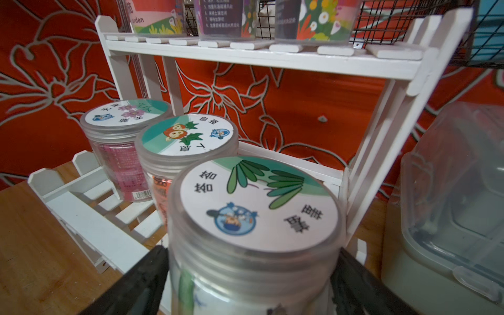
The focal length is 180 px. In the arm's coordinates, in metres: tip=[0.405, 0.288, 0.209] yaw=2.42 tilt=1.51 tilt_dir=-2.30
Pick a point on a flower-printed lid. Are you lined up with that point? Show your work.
Flower-printed lid: pixel (252, 200)
Going straight down, the gripper lands at: (247, 254)
Error right in the image ≈ 0.002 m
Error up in the image ≈ -0.002 m
Image right, in the arm's axes = (cos(yaw), sin(yaw)) = (cos(2.42), sin(2.42)) = (-0.751, 0.661)
Image up, in the arm's axes = (-sin(yaw), cos(yaw)) = (-0.661, -0.751)
Move = error right × image right + error up × image up = 0.002 × (-0.751, 0.661) + (-0.002) × (-0.661, -0.751) = (0.000, 0.003) m
New position = tip + move = (0.405, 0.288) + (0.000, 0.003) = (0.405, 0.291) m
Length of the move = √(0.000² + 0.003²) = 0.003 m
Lined up (within 0.02 m)? 0.003 < 0.02, so yes
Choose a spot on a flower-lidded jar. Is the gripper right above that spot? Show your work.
Flower-lidded jar: pixel (256, 220)
Going straight down, the gripper lands at: (247, 254)
Error right in the image ≈ 0.003 m
Error up in the image ≈ -0.012 m (as if seen from straight overhead; perspective puts the point's pixel above the landing spot)
Image right, in the arm's axes = (cos(yaw), sin(yaw)) = (cos(2.42), sin(2.42)) = (-0.751, 0.661)
Image up, in the arm's axes = (-sin(yaw), cos(yaw)) = (-0.661, -0.751)
Move = error right × image right + error up × image up = 0.003 × (-0.751, 0.661) + (-0.012) × (-0.661, -0.751) = (0.006, 0.011) m
New position = tip + move = (0.405, 0.288) + (0.006, 0.011) = (0.411, 0.299) m
Length of the move = √(0.006² + 0.011²) = 0.013 m
Lined up (within 0.02 m)? 0.013 < 0.02, so yes
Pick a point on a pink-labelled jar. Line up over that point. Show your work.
Pink-labelled jar: pixel (113, 122)
Going straight down, the gripper lands at: (247, 254)
Error right in the image ≈ -0.124 m
Error up in the image ≈ 0.096 m
Image right, in the arm's axes = (cos(yaw), sin(yaw)) = (cos(2.42), sin(2.42)) = (-0.751, 0.661)
Image up, in the arm's axes = (-sin(yaw), cos(yaw)) = (-0.661, -0.751)
Move = error right × image right + error up × image up = -0.124 × (-0.751, 0.661) + 0.096 × (-0.661, -0.751) = (0.030, -0.154) m
New position = tip + move = (0.405, 0.288) + (0.030, -0.154) = (0.435, 0.134) m
Length of the move = √(0.030² + (-0.154)²) = 0.157 m
Lined up before the move (within 0.02 m)? 0.157 ≥ 0.02, so no
